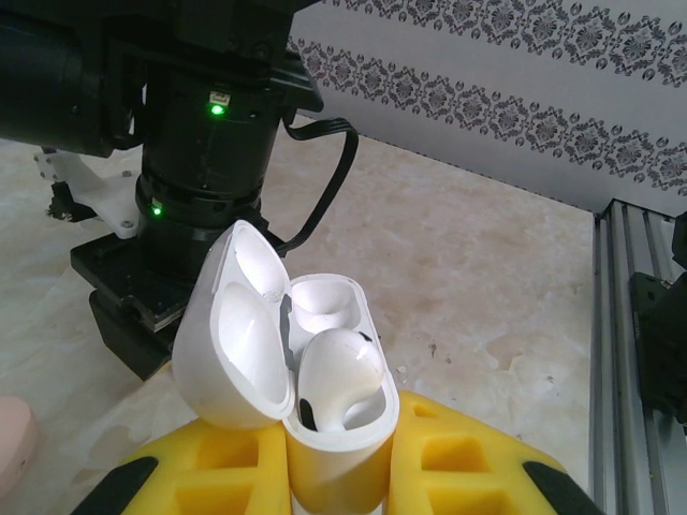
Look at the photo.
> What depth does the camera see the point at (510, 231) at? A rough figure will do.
That's 534mm.
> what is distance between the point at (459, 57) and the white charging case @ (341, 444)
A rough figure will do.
Around 708mm.
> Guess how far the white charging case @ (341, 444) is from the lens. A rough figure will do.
Somewhere near 68mm.
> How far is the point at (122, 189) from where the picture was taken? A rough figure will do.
Depth: 244mm.
